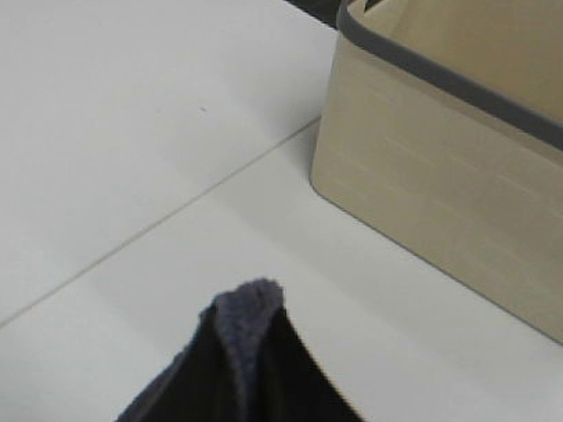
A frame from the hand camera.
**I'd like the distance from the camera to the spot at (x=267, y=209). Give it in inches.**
about 27.3 inches

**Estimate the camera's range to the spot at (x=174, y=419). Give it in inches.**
about 3.2 inches

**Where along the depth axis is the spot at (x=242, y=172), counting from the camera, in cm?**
about 72.6 centimetres

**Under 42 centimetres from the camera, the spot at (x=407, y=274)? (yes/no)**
no

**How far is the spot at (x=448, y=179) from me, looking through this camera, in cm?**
about 60.2 centimetres

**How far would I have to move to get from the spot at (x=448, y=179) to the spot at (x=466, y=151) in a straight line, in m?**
about 0.037 metres

